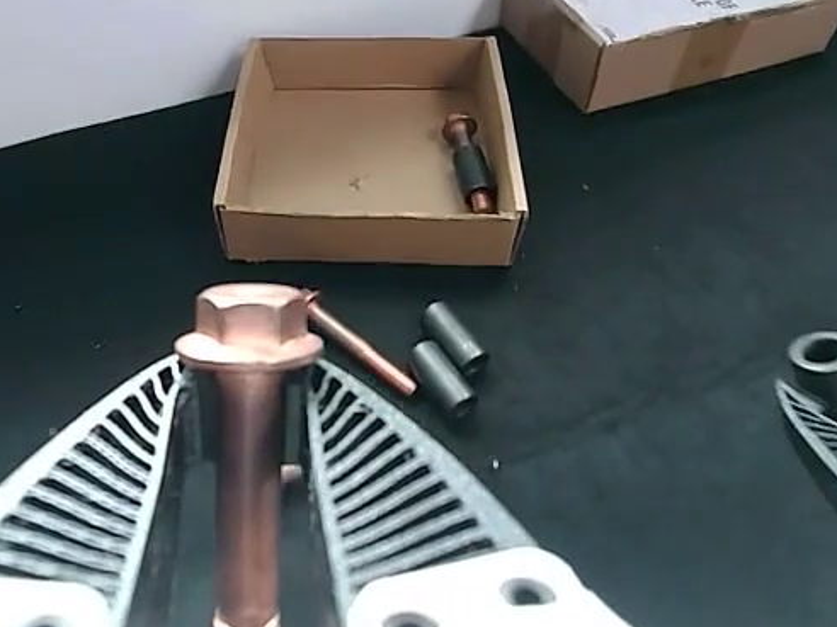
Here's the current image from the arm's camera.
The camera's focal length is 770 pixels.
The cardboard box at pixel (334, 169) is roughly 15.8 centimeters across.
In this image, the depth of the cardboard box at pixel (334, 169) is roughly 45.7 centimeters.
